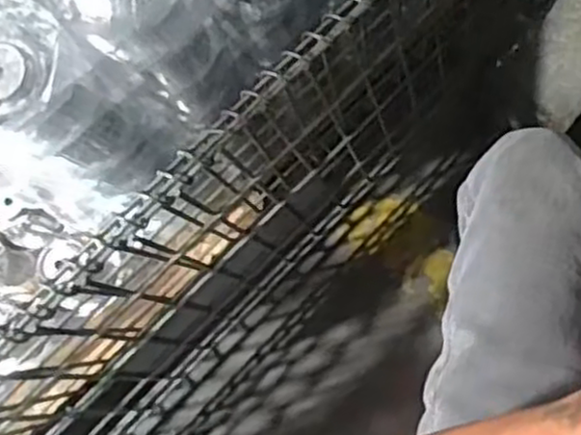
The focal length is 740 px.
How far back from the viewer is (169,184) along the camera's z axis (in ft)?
2.087

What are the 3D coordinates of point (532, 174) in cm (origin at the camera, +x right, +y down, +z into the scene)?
(19.5, -3.4, 57.3)

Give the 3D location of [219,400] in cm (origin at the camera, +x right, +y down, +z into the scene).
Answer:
(-9.2, 24.9, 108.8)

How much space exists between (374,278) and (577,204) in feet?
1.736

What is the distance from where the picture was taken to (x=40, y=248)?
0.993 metres

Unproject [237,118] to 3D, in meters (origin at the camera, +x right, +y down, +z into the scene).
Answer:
(-0.043, -0.085, 0.633)

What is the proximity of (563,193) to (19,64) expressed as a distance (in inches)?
16.41

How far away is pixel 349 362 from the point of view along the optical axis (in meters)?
1.065

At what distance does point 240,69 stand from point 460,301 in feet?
1.075

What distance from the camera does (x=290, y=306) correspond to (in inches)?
43.30

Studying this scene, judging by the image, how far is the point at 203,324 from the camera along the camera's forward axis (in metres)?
0.920

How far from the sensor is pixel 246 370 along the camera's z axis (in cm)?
109.0

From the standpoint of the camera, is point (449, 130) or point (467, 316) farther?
point (449, 130)

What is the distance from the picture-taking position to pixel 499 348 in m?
0.514

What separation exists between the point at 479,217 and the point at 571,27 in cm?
28.6

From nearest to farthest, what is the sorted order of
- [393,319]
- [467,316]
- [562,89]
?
[467,316] → [562,89] → [393,319]

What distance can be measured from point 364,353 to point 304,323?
0.315 ft

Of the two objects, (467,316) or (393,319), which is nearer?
(467,316)

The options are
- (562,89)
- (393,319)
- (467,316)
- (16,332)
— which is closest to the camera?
(467,316)

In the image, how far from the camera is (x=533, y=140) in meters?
0.598

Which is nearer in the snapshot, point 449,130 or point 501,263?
point 501,263

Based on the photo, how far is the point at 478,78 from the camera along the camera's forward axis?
1.036m

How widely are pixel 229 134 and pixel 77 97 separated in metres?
0.125
